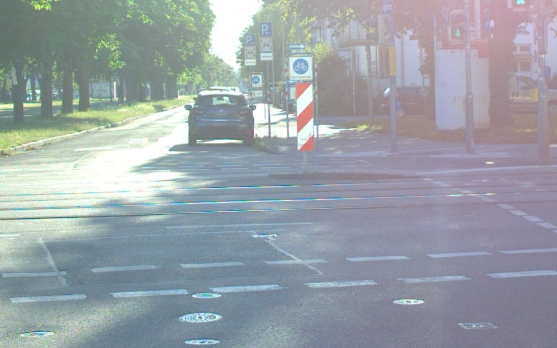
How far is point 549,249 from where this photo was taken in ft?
46.2

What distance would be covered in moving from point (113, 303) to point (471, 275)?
284 cm

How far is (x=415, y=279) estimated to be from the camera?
12.3 m

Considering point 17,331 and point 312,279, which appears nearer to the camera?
point 17,331

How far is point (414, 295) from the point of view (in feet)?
37.9

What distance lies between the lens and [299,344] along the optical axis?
9700 mm

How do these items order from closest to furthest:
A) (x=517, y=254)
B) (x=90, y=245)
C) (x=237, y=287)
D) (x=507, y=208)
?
(x=237, y=287)
(x=517, y=254)
(x=90, y=245)
(x=507, y=208)

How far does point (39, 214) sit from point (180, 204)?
74.5 inches

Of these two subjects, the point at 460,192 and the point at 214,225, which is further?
the point at 460,192

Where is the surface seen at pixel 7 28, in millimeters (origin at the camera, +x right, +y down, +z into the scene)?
(-10011, -5346, 60781)

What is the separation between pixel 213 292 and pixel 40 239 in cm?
434

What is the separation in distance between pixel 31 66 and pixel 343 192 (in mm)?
51035

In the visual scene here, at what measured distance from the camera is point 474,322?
409 inches

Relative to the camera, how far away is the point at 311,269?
1307 centimetres

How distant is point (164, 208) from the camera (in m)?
18.8

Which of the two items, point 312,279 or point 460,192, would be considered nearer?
point 312,279

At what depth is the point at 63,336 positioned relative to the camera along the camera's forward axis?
10204 mm

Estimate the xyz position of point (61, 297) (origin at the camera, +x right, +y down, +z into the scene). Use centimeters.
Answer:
(-157, 88, 1190)

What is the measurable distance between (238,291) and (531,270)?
240cm

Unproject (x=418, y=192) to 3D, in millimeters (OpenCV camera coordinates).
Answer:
(1733, 230, 20368)

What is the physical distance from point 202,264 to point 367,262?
1.35 metres

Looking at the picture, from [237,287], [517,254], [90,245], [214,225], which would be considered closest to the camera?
[237,287]

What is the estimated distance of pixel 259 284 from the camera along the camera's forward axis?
1227cm
